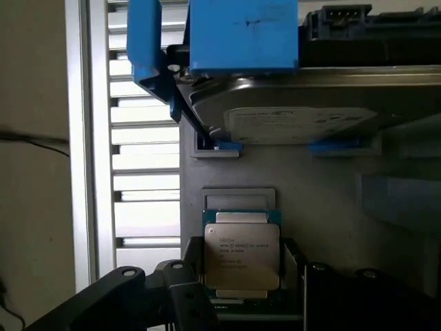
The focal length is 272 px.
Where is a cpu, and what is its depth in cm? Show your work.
Position in the image: (242, 251)
Edges: (242, 211), (242, 297)
Span in the image = 297 - 211 = 86 px
Physical span ~ 4.6 cm
Distance = focal length * physical span / span in the image = 272 * 4.6 / 86 = 14.5 cm
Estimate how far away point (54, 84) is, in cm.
107.9
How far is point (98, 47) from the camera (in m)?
0.23
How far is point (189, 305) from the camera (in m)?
0.08
